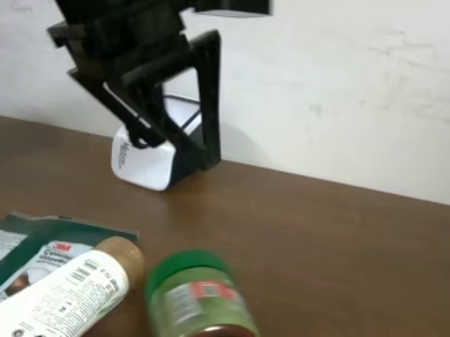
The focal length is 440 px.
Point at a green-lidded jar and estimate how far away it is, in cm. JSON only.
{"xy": [201, 322], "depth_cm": 25.8}
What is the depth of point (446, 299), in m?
0.412
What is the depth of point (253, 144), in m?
0.640
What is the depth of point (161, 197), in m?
0.532
